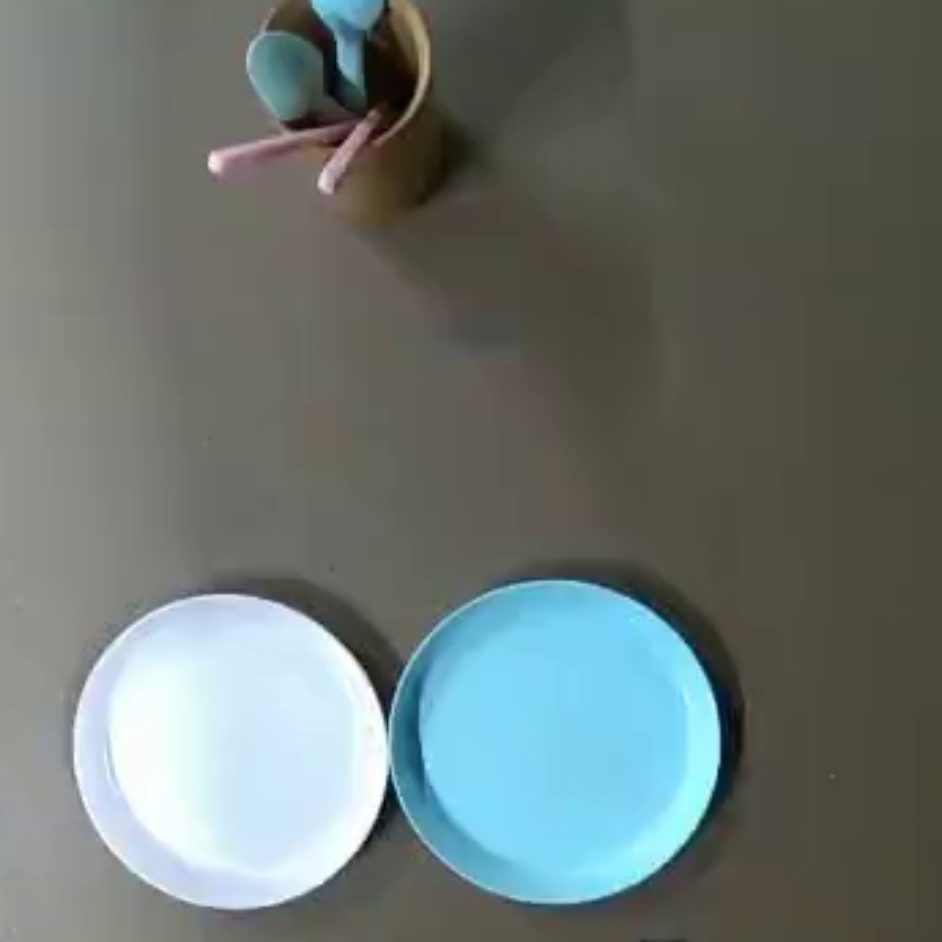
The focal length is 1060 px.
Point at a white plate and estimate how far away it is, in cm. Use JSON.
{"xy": [228, 727], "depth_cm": 62.0}
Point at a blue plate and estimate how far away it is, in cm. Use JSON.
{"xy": [557, 729], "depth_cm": 60.0}
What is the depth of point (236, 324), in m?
0.603
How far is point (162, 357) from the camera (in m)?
0.609
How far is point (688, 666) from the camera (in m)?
0.583
